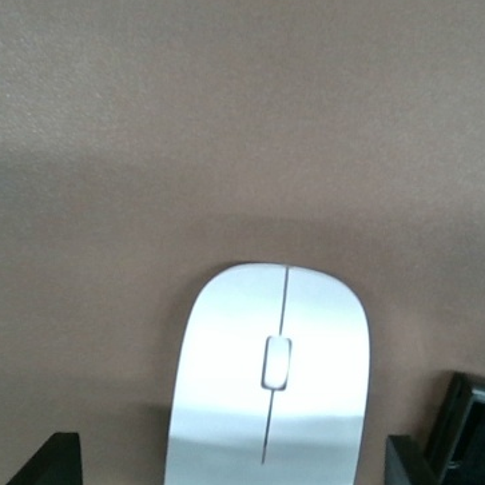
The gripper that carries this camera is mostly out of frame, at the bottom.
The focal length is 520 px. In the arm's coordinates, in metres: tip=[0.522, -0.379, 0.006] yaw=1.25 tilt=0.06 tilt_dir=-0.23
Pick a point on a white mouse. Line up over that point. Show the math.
White mouse: at (269, 418)
Spot straight below the gripper: (233, 467)
Gap right in the picture ≈ 0.011 m
Gap up in the picture ≈ 0.023 m
Picture right, in the arm's axes = (cos(yaw), sin(yaw)) = (cos(1.25), sin(1.25)) = (0.315, 0.949)
Picture up, in the arm's axes = (-sin(yaw), cos(yaw)) = (-0.949, 0.315)
Move = gap right · picture right + gap up · picture up = 0.011 · (0.315, 0.949) + 0.023 · (-0.949, 0.315) = (-0.018, 0.018) m
Target = tip + move = (0.522, -0.379) + (-0.018, 0.018) = (0.504, -0.361) m
Distance to move = √((-0.018)² + 0.018²) = 0.025 m
Already lined up (within 0.02 m)? 0.025 ≥ 0.02, so no
